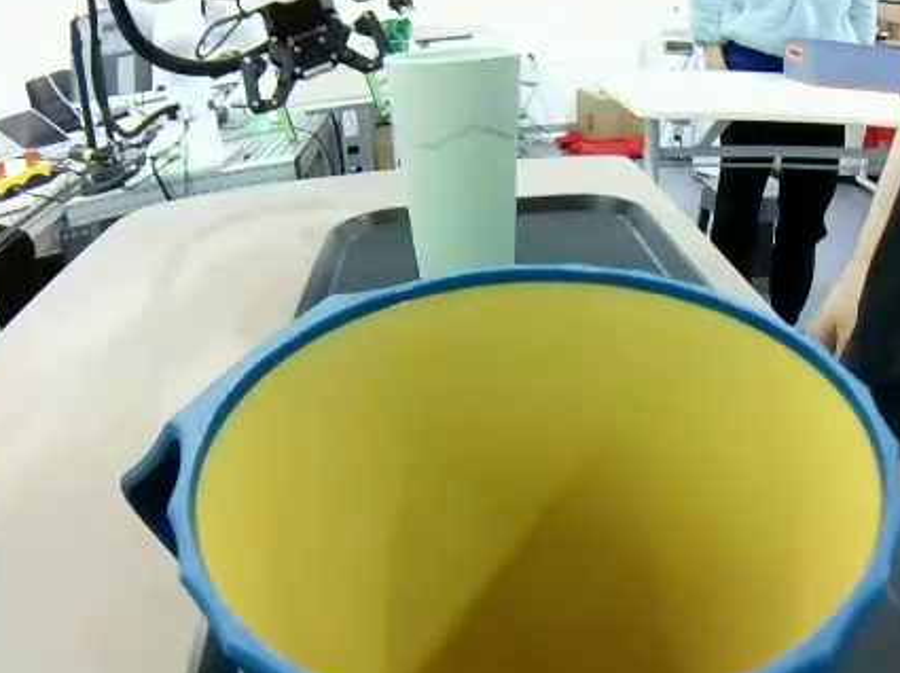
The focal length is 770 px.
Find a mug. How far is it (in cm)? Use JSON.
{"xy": [528, 538], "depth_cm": 13.5}
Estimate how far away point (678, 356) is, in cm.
11.1
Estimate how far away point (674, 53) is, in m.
4.20
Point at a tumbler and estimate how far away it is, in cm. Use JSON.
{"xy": [456, 155], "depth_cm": 44.6}
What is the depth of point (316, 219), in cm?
68.5
